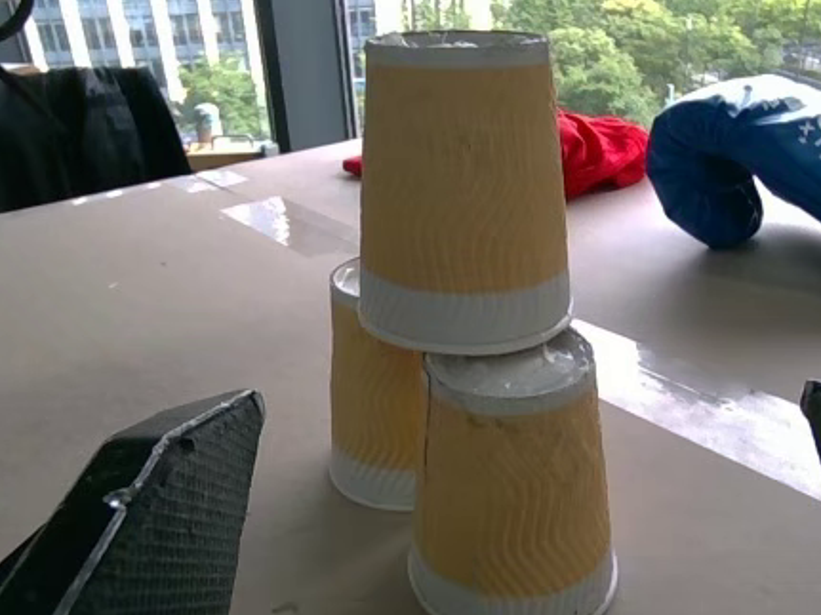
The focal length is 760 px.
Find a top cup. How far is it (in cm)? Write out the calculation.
Pixel: (465, 269)
Edges: (362, 192), (562, 192)
Apparent span = 562 - 362 = 200 px
Physical span: about 5.3 cm
Distance = focal length * physical span / apparent span = 760 * 5.3 / 200 = 20.1 cm
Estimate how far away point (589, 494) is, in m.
0.210
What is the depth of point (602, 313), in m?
0.422
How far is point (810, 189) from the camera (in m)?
0.428
